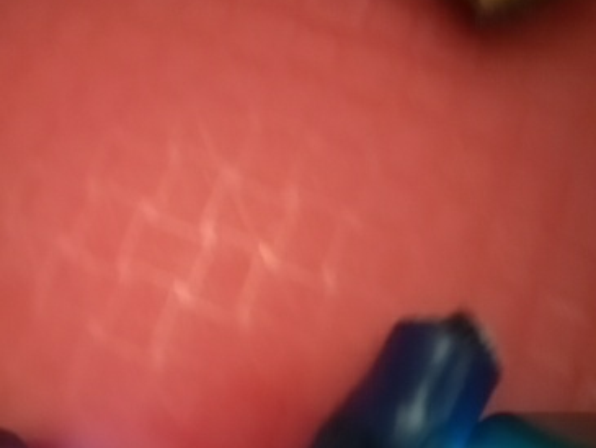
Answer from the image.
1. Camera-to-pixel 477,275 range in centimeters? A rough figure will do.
7 centimetres
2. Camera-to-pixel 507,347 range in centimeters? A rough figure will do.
7 centimetres
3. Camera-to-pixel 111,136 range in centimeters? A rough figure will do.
7 centimetres
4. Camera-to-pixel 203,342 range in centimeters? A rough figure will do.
7 centimetres
